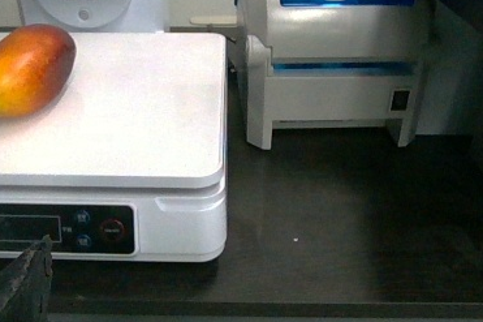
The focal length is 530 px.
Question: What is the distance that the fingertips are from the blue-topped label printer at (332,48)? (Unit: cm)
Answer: 41cm, roughly.

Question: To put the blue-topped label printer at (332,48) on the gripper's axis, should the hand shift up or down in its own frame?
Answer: The gripper should go down.

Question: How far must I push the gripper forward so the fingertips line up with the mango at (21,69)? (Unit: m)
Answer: 0.29m.

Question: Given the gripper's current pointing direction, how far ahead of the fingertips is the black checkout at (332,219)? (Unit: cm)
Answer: About 28cm.

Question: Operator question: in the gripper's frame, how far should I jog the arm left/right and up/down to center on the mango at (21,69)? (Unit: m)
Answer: Go 0.16m left and 0.08m down.

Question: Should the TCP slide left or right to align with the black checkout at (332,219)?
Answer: That's right.

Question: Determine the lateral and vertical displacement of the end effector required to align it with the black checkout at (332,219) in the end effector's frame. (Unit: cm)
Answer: Shift 9cm right and 21cm down.

